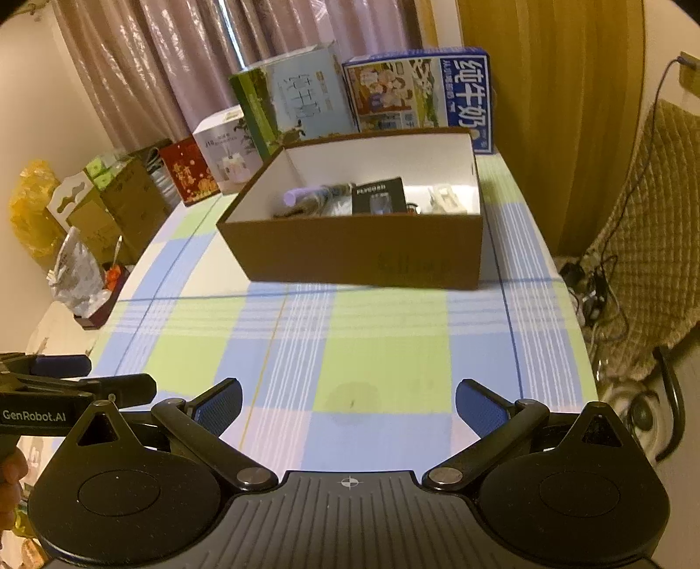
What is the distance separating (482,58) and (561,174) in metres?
0.43

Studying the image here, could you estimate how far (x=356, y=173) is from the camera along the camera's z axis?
572 millimetres

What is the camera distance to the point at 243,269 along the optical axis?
480mm

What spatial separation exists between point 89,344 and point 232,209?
98.8 centimetres

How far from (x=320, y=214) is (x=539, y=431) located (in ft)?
1.60

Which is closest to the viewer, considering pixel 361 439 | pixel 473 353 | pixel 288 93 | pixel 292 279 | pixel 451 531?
pixel 451 531

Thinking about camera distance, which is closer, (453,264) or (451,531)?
(451,531)

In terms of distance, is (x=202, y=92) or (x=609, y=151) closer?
(x=609, y=151)

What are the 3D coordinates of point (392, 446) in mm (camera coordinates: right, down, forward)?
(40, 141, 299)

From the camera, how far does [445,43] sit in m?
0.65

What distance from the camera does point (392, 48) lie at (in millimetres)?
1117

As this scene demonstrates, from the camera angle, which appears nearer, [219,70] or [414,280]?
[414,280]

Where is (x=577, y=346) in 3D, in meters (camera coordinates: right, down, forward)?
(0.262, 0.051, 0.311)

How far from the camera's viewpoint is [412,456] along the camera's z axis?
0.29 m

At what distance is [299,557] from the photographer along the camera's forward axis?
0.121ft

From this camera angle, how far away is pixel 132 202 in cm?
115.1

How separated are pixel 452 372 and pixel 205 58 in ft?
5.51

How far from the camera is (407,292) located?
0.42 metres

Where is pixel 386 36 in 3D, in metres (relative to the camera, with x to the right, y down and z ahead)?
(0.158, -1.166, 1.079)

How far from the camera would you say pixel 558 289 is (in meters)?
0.37

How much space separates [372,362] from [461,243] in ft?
0.55

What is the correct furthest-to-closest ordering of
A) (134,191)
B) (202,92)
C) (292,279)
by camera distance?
(202,92) > (134,191) > (292,279)

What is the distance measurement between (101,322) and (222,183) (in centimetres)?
78.7
